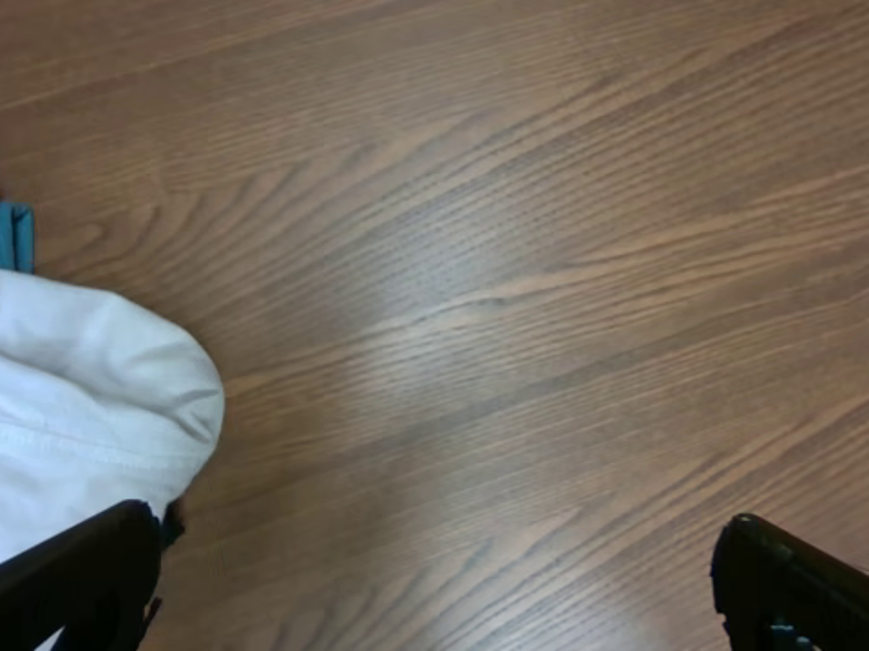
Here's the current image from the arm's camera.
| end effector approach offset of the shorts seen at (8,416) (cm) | 15.4 |
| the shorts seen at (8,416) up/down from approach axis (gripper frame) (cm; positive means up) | -8.5 |
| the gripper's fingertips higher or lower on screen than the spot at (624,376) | lower |
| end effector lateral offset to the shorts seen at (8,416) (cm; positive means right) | -20.2 |
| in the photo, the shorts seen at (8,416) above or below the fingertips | above |
